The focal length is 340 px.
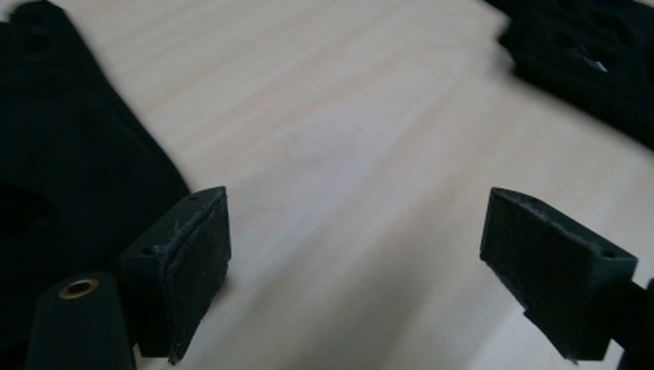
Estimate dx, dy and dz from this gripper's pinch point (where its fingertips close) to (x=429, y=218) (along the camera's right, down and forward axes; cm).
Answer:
(3.3, 0.6, 2.5)

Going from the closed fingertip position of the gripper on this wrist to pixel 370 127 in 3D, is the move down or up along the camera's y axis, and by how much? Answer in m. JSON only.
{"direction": "up", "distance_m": 0.035}

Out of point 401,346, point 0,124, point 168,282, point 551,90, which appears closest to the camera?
point 168,282

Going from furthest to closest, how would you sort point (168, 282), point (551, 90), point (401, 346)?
1. point (551, 90)
2. point (401, 346)
3. point (168, 282)

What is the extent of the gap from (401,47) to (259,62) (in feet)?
0.255

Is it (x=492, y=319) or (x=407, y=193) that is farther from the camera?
(x=407, y=193)

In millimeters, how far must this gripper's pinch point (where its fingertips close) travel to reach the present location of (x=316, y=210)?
29

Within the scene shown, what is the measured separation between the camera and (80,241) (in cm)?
11.9

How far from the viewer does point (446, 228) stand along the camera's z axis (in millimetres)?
136

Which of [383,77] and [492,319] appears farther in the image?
[383,77]

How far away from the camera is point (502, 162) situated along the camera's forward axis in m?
0.150

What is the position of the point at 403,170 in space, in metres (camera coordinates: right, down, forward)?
(0.034, -0.007, 0.148)

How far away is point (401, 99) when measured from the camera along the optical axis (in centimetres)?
16.6

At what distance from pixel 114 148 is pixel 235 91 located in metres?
0.060

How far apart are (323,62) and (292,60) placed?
0.054 feet

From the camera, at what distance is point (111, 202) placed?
131 millimetres

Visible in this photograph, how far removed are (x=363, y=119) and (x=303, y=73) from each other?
42mm

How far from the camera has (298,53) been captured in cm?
18.0

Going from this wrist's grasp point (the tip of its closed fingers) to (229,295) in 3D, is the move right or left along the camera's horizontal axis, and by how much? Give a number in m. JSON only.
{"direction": "left", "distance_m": 0.046}

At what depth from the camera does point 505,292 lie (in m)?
0.125

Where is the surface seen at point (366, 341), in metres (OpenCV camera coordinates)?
(0.014, 0.055, 0.117)

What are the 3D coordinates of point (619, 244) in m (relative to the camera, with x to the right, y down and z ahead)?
(0.118, 0.024, 0.134)

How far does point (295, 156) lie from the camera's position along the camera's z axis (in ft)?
0.494

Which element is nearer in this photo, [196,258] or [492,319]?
[196,258]

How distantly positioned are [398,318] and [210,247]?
0.247 feet

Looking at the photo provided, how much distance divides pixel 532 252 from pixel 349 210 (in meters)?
0.074

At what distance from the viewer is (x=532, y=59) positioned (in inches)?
6.58
